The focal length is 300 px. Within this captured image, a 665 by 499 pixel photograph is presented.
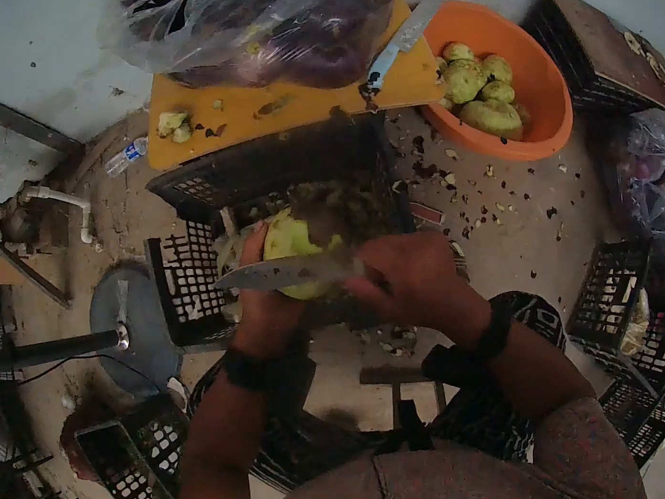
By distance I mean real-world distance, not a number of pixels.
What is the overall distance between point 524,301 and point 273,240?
0.304 metres

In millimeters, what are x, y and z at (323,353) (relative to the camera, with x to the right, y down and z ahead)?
(-24, 268, 732)

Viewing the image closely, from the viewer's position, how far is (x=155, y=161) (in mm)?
496

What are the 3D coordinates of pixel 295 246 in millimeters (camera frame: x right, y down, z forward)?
(-30, -3, 241)

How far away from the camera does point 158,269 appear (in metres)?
0.510

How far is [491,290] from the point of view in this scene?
0.704m

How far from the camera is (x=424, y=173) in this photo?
740 mm

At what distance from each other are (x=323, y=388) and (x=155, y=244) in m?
0.543

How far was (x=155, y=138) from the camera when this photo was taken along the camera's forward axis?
1.612ft

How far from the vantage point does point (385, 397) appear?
2.224ft

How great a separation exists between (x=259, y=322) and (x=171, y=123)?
1.387 feet

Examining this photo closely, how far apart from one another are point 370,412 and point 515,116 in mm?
853

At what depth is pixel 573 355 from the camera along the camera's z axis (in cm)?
63.1

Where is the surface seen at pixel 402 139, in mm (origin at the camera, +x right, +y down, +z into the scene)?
(187, -299, 744)

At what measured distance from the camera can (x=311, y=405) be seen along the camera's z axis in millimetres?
724

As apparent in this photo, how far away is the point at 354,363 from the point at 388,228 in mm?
349

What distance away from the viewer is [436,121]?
0.749 m
